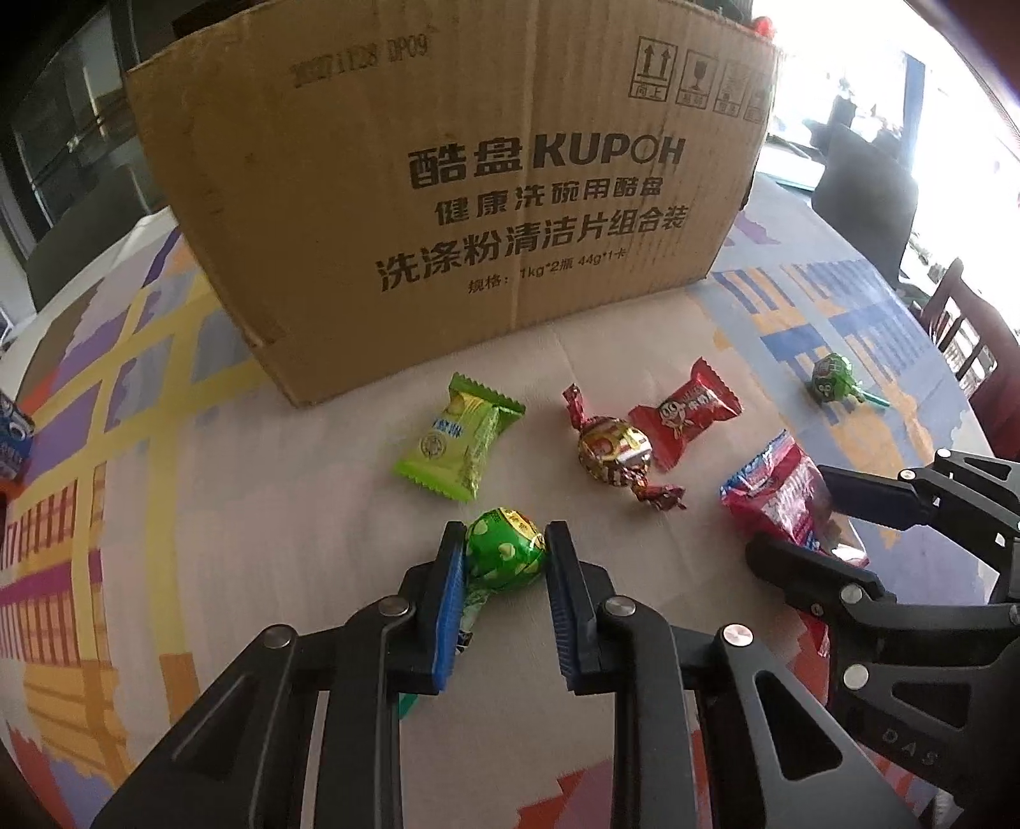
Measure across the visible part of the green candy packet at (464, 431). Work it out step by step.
Real span ~ 4.2 cm
Edges: (431, 489), (489, 388)
Apparent span = sqrt((489 - 431)**2 + (489 - 388)**2) = 116 px
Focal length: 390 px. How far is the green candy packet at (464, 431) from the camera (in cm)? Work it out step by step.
Depth = focal length * real span / apparent span = 390 * 4.2 / 116 = 14.1 cm
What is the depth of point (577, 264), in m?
0.147
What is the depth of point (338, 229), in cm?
9.3
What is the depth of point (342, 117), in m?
0.065
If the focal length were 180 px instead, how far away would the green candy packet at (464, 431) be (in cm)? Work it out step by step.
Depth = focal length * real span / apparent span = 180 * 4.2 / 116 = 6.5 cm
